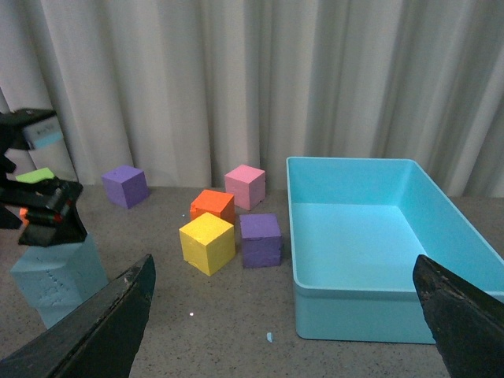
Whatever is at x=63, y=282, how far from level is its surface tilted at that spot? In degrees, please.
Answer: 85°
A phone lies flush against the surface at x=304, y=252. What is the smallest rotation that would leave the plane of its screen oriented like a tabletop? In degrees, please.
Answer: 0°
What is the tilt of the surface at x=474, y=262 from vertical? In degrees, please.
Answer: 5°
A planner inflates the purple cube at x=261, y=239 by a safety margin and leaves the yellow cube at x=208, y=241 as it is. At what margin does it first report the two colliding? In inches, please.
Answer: 0.4 inches
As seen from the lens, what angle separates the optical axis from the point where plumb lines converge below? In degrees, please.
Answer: 61°
